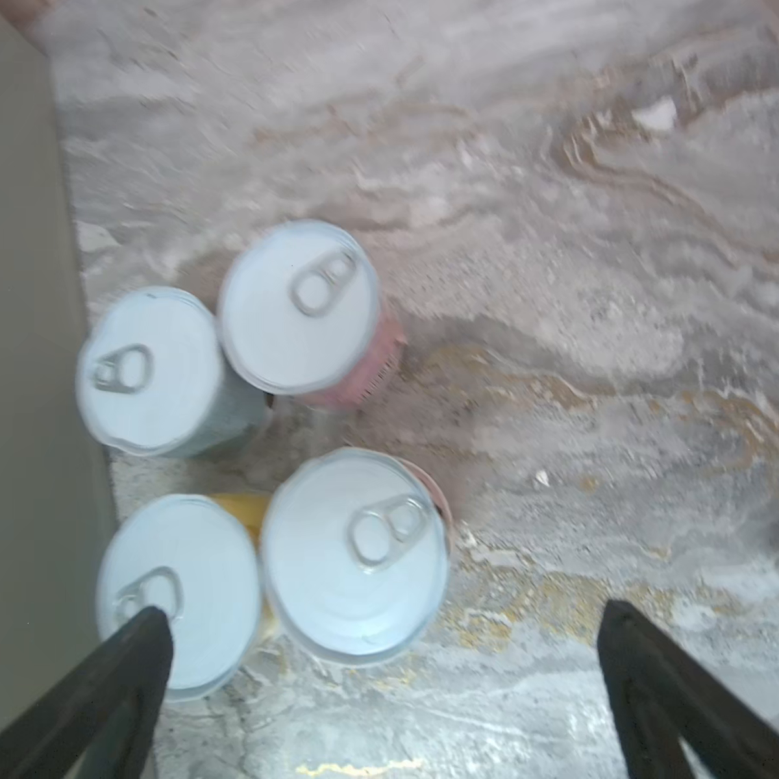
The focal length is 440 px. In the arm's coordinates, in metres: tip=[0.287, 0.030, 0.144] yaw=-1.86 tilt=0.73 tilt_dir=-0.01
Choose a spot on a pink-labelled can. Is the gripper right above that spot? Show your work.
Pink-labelled can: pixel (311, 328)
Going straight down, the gripper lands at: (420, 571)
Offset right in the picture ~ -0.044 m
Offset up in the picture ~ 0.093 m
Picture right, in the arm's axes = (cos(yaw), sin(yaw)) = (cos(-1.86), sin(-1.86)) = (-0.285, -0.958)
Picture up, in the arm's axes = (-sin(yaw), cos(yaw)) = (0.958, -0.285)
Move = offset right * picture right + offset up * picture up = -0.044 * (-0.285, -0.958) + 0.093 * (0.958, -0.285) = (0.102, 0.016) m
Goal = tip + move = (0.287, 0.030) + (0.102, 0.016) = (0.389, 0.046) m
Distance to move = sqrt(0.102**2 + 0.016**2) = 0.103 m
Lined up (within 0.02 m)? 0.103 >= 0.02, so no
